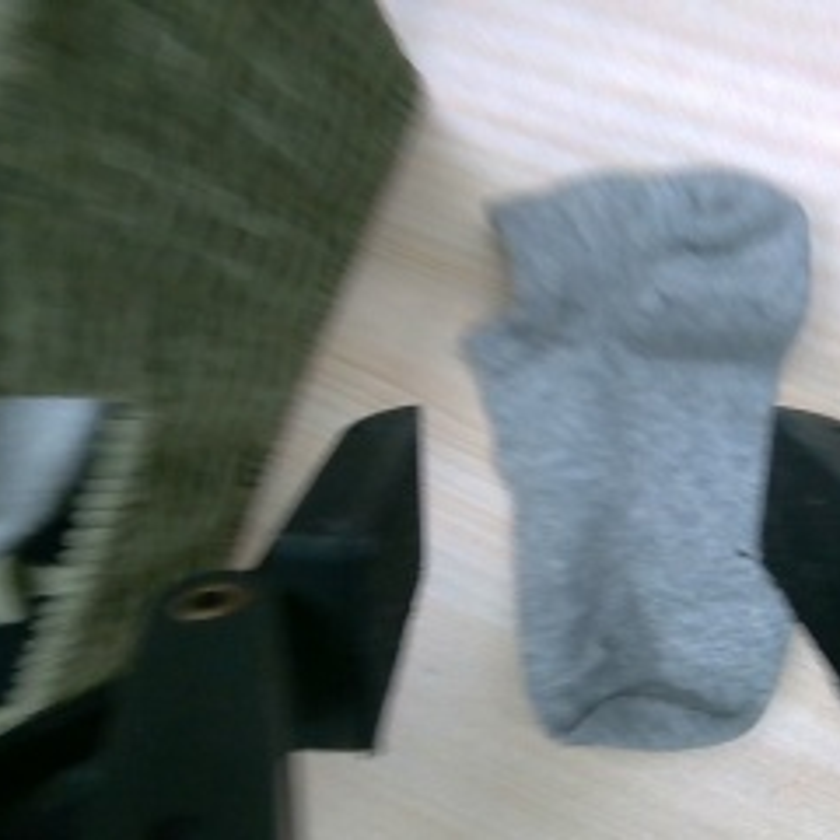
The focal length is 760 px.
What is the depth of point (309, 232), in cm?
16.6
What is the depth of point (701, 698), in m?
0.19
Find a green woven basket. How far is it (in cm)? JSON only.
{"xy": [138, 211], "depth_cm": 11.1}
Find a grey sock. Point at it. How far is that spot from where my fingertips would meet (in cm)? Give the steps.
Where the fingertips would meet: pixel (587, 464), depth ≈ 11.2 cm
Grey sock: pixel (645, 456), depth ≈ 19.2 cm
Forward = object depth - fingertip depth = 19.2 - 11.2 = 8.0 cm
Right of the fingertips ≈ 2.1 cm
Down from the fingertips ≈ 0.3 cm
Straight-line distance = sqrt(forward^2 + right^2 + down^2) = sqrt(8.0^2 + 2.1^2 + 0.3^2) = 8.3 cm
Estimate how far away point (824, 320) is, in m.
0.19
